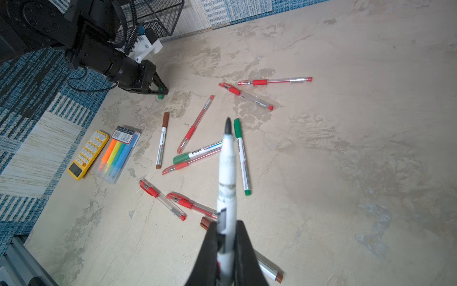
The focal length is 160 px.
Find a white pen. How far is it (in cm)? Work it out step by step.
Pixel: (227, 159)
Edge pixels: (217, 202), (236, 202)
Span in pixels = 236 - 217 = 19 px
True span ≈ 1.0 cm
Depth = focal length · true span / span in pixels = 160 · 1.0 / 19 = 8.4 cm
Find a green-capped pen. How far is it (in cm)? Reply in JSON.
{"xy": [237, 124], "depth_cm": 32.8}
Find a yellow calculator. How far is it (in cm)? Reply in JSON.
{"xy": [88, 154], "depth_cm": 48.8}
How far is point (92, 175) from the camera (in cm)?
46.4
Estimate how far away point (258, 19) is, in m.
0.446
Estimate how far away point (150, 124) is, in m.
0.451
